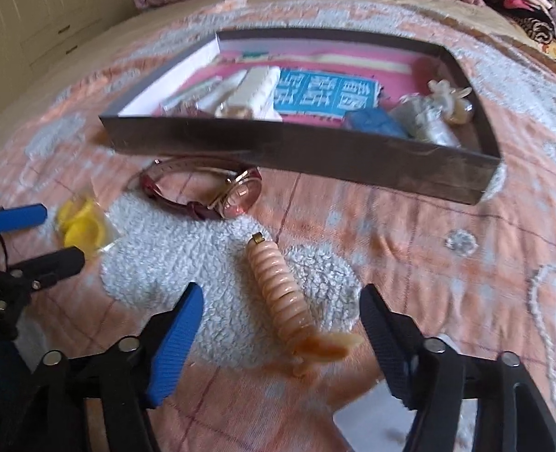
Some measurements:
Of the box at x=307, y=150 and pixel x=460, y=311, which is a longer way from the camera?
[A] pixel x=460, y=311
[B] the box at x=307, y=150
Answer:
B
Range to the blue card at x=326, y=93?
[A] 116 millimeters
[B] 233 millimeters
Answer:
B
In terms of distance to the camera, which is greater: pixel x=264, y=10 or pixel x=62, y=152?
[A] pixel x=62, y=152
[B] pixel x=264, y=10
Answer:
B
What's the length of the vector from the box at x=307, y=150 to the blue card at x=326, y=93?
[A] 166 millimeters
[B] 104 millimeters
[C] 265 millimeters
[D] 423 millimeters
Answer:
B
